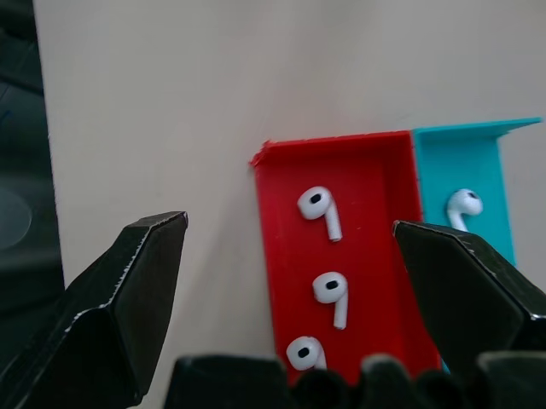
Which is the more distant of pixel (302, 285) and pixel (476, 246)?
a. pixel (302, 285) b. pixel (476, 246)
a.

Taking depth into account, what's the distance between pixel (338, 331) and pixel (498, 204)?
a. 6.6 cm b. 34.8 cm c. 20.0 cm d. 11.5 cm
d.

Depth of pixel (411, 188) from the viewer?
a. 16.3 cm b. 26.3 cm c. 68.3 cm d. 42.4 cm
a.

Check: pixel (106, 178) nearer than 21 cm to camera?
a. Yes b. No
a.

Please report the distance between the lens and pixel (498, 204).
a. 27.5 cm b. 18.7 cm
b.

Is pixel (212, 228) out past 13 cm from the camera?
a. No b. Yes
b.

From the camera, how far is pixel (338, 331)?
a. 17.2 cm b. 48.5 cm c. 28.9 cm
a.

